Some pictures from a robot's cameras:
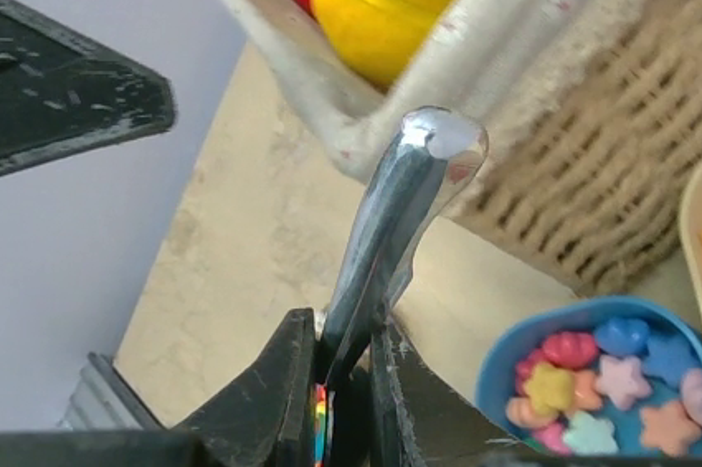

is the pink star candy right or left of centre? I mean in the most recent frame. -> Right
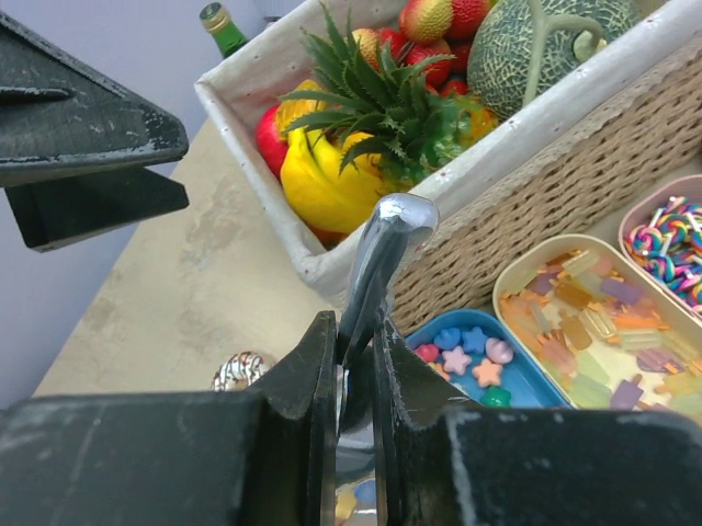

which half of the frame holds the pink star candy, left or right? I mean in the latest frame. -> Right
